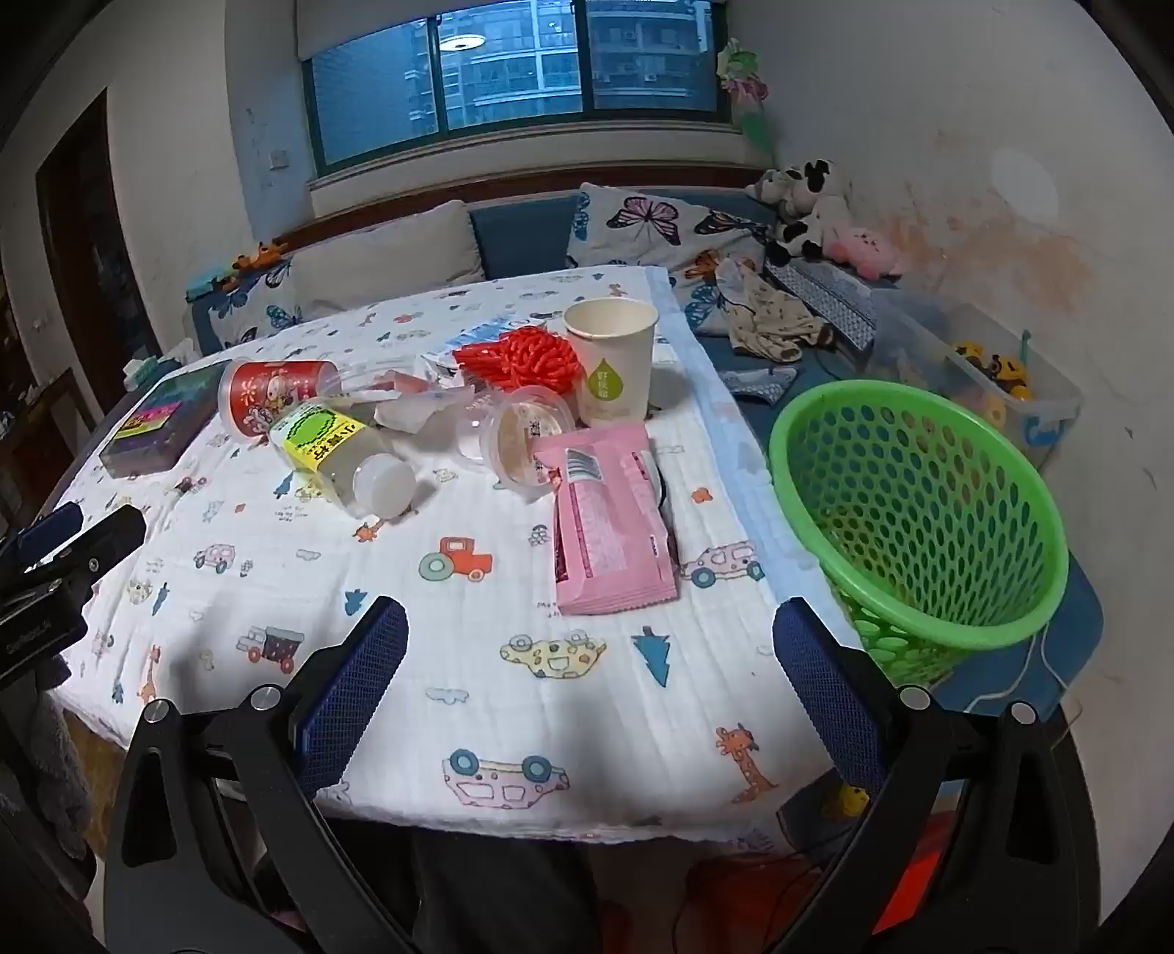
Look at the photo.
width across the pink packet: 58mm
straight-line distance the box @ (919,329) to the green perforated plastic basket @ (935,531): 459mm
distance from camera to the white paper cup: 277mm
